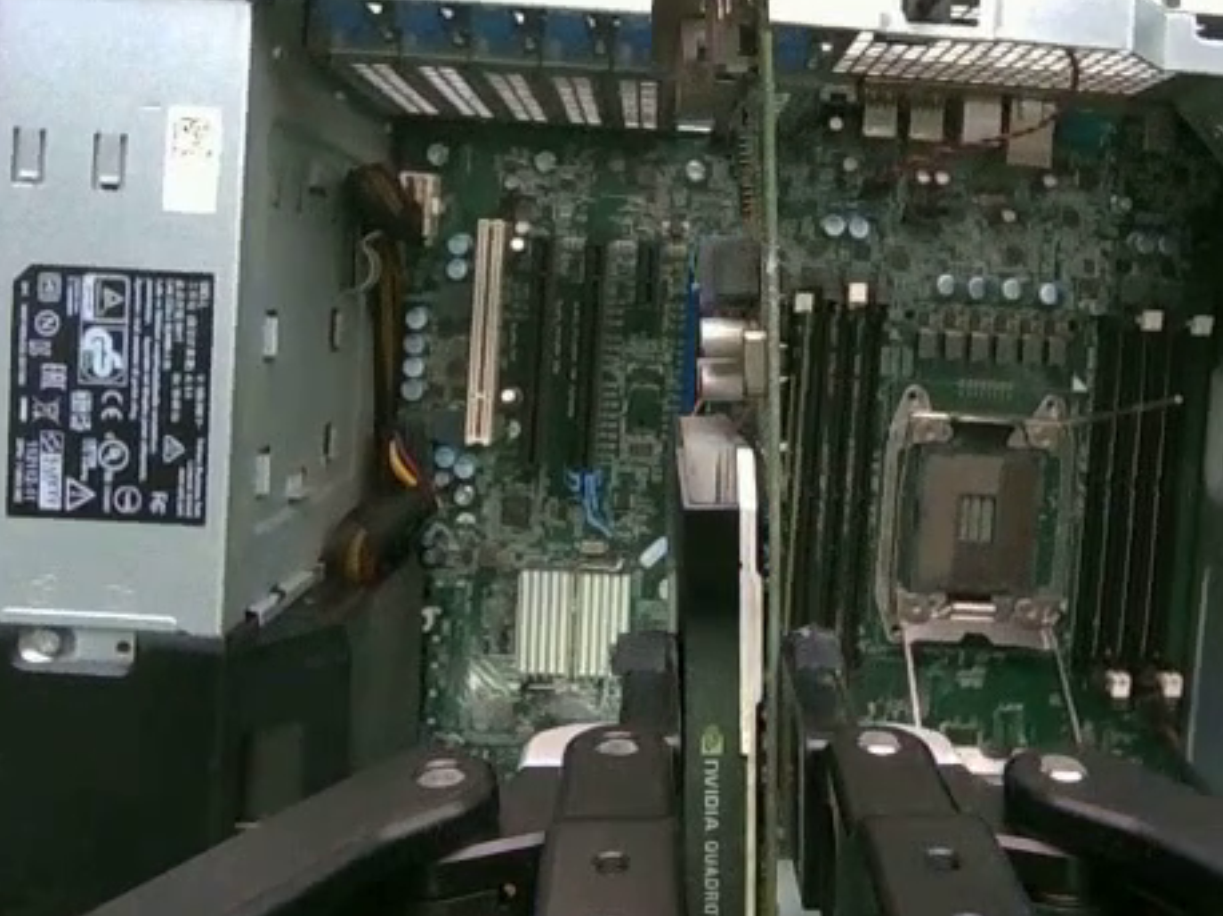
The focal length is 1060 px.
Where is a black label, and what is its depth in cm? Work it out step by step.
Position in the image: (110, 340)
Opposite edges: (106, 520), (114, 271)
Span in pixels = √((114 − 106)² + (520 − 271)²) = 249 px
Real span ≈ 6.3 cm
Distance = focal length × real span ÷ span in pixels = 1060 × 6.3 ÷ 249 = 26.8 cm
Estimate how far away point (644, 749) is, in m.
0.109
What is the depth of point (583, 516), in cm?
41.2
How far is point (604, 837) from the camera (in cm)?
8.9
